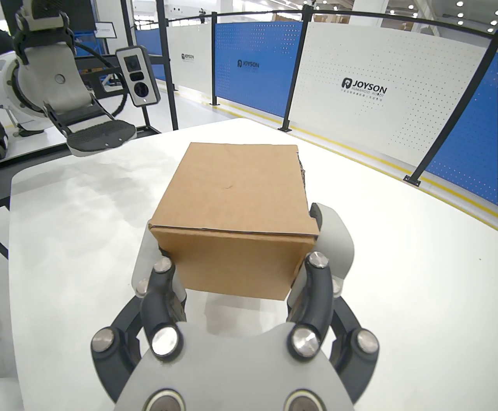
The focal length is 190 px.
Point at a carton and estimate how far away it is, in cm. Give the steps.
Position in the image: (234, 218)
Opposite edges: (151, 219), (317, 223)
Span in the image = sqrt((317 - 151)**2 + (223 - 219)**2) = 166 px
Real span ~ 8.0 cm
Distance from the camera = focal length * real span / span in the image = 190 * 8.0 / 166 = 9.2 cm
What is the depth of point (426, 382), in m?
0.135
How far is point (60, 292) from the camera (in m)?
0.171
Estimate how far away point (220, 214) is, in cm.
9.3
